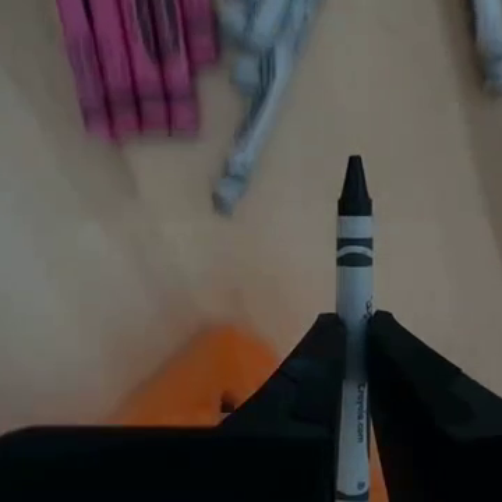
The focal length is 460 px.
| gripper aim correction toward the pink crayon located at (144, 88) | left: 5.9 centimetres / up: 5.4 centimetres |
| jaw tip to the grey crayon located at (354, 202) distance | 3.1 centimetres |
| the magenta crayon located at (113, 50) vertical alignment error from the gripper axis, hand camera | up: 6.5 centimetres |
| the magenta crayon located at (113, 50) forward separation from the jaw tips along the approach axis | 5.0 centimetres |
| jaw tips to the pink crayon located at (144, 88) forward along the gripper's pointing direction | 5.0 centimetres |
